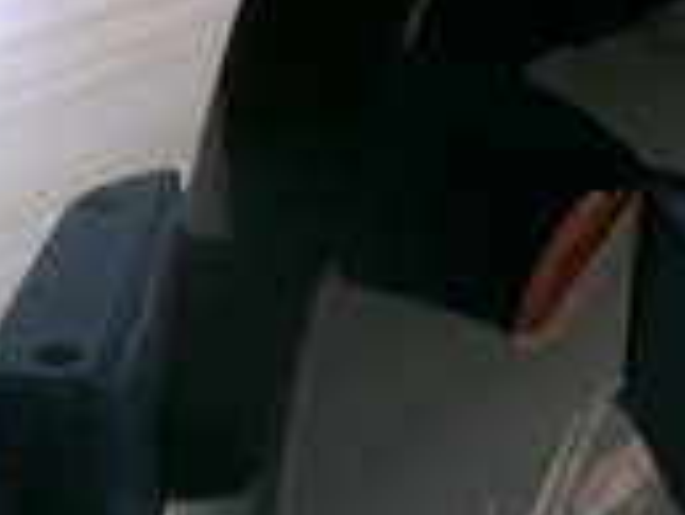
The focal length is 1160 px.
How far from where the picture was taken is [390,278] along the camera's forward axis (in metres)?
0.08

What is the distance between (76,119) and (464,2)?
21.2 cm

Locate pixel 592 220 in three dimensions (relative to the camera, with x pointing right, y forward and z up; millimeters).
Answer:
(21, 99, 3)

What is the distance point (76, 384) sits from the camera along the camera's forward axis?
2.74 inches

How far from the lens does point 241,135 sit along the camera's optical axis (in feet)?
0.25

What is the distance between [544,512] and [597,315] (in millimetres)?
28

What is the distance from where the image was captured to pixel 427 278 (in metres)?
0.09

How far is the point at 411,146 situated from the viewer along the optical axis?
0.251 ft

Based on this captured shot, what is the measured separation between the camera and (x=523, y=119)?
0.279ft

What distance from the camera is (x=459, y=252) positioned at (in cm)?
8.6

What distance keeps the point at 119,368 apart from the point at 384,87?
0.02 metres

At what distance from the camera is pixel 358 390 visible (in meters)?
0.09

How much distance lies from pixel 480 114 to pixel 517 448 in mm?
41

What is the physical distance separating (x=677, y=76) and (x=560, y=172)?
0.02 metres

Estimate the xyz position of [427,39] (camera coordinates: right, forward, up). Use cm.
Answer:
(0.5, 7.3, 1.4)

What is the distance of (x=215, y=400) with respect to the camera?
0.08m

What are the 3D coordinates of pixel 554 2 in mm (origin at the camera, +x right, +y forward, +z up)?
(15, 81, 18)
